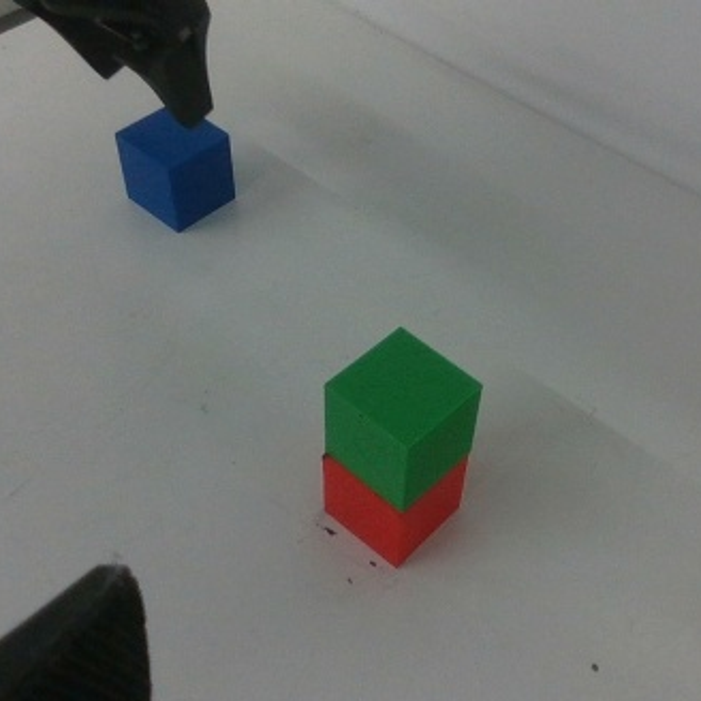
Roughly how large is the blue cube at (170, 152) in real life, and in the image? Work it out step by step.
Actual span ≈ 7.2 cm
Endpoints: (152, 114), (203, 217)
Span in pixels = √((203 − 152)² + (217 − 114)²) = 115 px
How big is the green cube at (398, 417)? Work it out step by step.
Actual span ≈ 6.8 cm
Endpoints: (353, 471), (446, 360)
Span in pixels = √((446 − 353)² + (471 − 360)²) = 145 px
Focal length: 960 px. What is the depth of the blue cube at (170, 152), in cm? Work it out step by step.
Depth = focal length × actual span / span in pixels = 960 × 7.2 / 115 = 60.1 cm
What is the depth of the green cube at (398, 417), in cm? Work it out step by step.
Depth = focal length × actual span / span in pixels = 960 × 6.8 / 145 = 45.0 cm
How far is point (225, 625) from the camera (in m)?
0.461
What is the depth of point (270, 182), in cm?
67.7
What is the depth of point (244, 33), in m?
0.795
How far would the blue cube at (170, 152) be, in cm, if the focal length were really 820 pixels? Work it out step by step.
Depth = focal length × actual span / span in pixels = 820 × 7.2 / 115 = 51.3 cm
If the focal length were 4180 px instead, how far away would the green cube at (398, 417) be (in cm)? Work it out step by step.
Depth = focal length × actual span / span in pixels = 4180 × 6.8 / 145 = 196.0 cm
